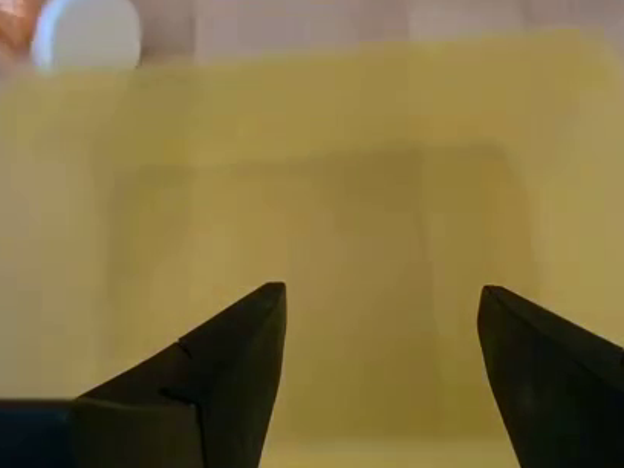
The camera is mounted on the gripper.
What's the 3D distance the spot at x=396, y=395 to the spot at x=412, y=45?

6 inches

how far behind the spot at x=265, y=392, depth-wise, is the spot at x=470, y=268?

4 inches

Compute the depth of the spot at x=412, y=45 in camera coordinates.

8 inches

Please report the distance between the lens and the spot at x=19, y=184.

9 inches

